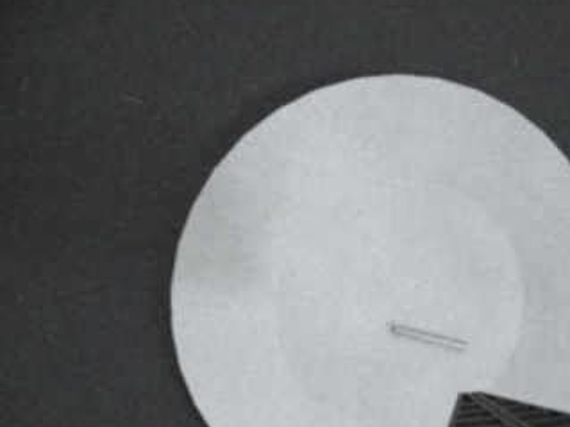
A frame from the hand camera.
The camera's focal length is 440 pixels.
How far into the scene is the plate at <376, 254>, counting from the camera in cm? approximately 21.2 cm
Distance of the point at <190, 340> relative to the plate at <376, 254> in cm? approximately 10.1 cm
Range to the point at <29, 56> in cm? approximately 23.7 cm
Tell me how far into the scene the point at <190, 340> sits, measured from the camera. I need it in cm. approximately 20.3 cm
At what distance from the camera does the point at <463, 20> appear in cm? approximately 21.8 cm
For this image, determine the depth of the point at <565, 167>. I need it in cm. approximately 19.2 cm
